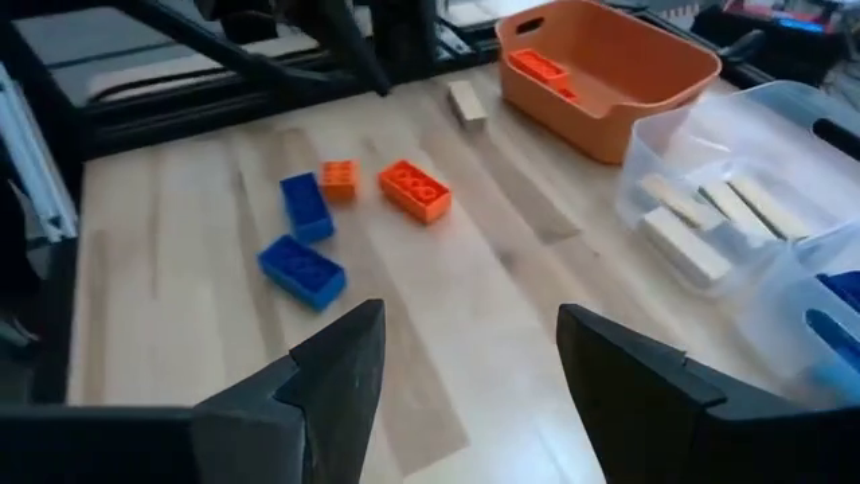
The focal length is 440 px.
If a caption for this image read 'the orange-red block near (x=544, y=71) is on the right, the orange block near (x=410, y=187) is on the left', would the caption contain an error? no
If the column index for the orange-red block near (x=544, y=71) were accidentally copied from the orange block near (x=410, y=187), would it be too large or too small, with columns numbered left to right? too small
